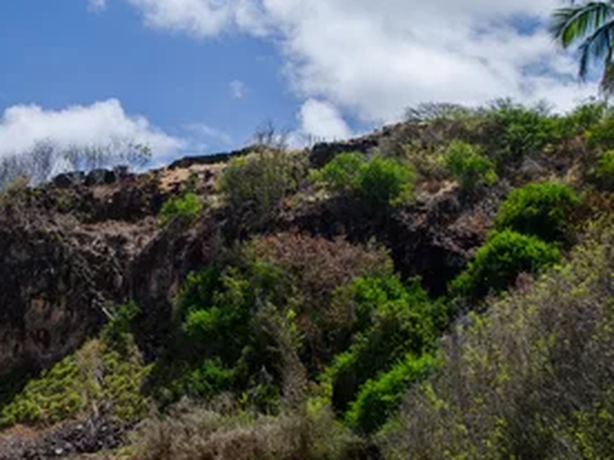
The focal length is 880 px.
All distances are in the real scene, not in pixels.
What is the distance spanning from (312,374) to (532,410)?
776 inches

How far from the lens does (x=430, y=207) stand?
3574cm

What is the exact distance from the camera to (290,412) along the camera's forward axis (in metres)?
24.5

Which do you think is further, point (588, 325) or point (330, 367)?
point (330, 367)

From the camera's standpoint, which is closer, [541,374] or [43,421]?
[541,374]

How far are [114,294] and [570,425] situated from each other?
117 feet

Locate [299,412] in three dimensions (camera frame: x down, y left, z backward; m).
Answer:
(5.01, 0.24, -24.16)

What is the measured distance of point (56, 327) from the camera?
44162 millimetres

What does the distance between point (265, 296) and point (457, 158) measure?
9.64 meters

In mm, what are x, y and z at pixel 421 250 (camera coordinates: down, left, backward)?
(778, -4244, -34044)

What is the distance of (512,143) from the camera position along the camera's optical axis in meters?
38.7

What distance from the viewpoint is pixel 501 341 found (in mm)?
14170

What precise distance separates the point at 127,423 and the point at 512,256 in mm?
17762

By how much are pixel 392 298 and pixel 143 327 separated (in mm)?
15847

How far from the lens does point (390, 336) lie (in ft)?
87.4

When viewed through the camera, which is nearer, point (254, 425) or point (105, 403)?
point (254, 425)

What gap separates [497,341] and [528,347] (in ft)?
4.54

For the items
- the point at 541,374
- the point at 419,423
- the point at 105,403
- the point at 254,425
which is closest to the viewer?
the point at 541,374

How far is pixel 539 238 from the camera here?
27.0 meters

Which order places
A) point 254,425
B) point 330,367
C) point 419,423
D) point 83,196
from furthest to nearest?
point 83,196 > point 330,367 > point 254,425 > point 419,423

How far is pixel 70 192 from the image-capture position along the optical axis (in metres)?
51.7

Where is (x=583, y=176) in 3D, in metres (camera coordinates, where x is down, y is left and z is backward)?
(-1.84, -9.60, -32.51)

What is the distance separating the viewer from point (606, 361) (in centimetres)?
1114
